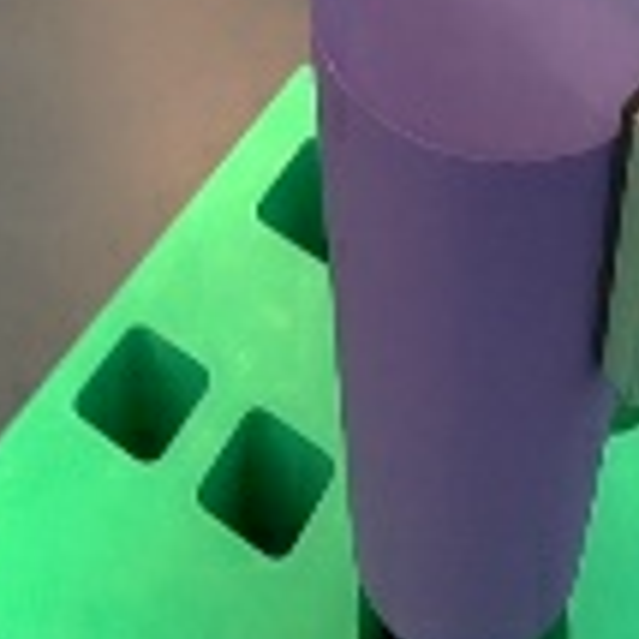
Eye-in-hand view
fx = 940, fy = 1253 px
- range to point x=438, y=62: 11.4cm
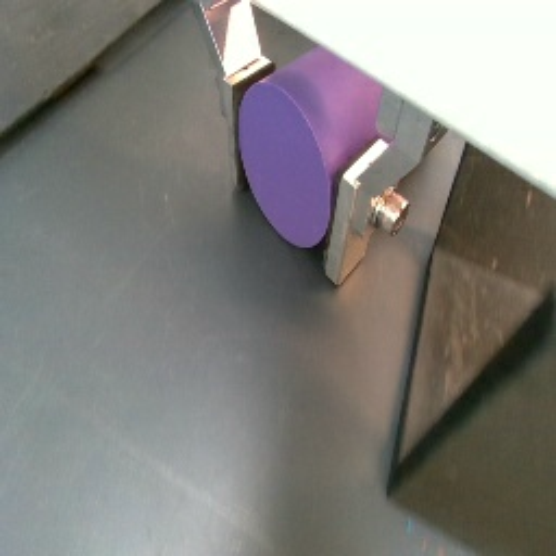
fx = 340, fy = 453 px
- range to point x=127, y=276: 13.8cm
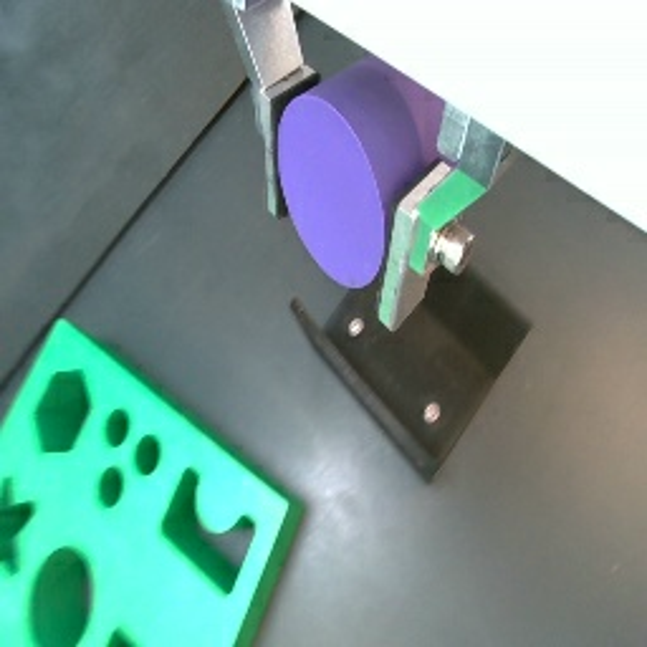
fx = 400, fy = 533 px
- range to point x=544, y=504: 26.8cm
